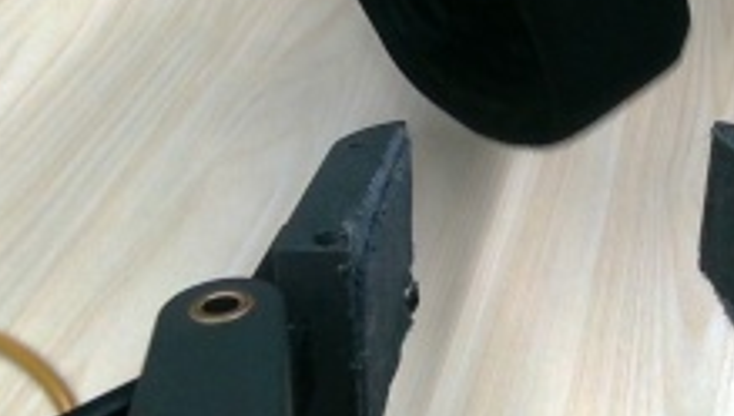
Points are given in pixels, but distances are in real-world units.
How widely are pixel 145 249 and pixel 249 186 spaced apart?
4.2 centimetres

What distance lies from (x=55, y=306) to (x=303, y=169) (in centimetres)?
9.5

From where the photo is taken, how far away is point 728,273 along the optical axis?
9.1 cm

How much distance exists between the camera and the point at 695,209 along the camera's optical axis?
0.261m

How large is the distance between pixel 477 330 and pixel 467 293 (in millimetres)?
14

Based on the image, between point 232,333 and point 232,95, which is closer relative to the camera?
point 232,333

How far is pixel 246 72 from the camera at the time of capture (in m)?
0.325

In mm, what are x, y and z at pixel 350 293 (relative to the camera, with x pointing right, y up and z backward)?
(-1, -9, -76)

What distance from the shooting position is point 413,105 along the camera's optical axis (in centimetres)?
30.4

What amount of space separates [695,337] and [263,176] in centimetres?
16.9

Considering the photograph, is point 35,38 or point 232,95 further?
point 35,38

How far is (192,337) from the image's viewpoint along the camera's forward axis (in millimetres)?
68

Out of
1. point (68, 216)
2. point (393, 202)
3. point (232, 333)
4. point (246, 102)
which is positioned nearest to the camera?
point (232, 333)

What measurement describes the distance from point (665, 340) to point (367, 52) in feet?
0.577

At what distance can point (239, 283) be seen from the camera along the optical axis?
0.075 meters

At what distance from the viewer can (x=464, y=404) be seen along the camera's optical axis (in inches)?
9.17

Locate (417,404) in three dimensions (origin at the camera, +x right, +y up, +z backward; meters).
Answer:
(0.017, -0.061, -0.235)

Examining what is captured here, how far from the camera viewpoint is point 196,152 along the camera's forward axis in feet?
0.993

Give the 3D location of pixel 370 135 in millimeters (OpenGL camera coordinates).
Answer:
(1, 10, -104)

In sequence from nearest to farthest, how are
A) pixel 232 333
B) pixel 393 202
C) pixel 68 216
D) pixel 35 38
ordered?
pixel 232 333, pixel 393 202, pixel 68 216, pixel 35 38

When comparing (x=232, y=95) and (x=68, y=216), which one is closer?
(x=68, y=216)

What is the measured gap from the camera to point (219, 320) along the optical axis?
0.071 m

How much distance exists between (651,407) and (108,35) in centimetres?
27.8
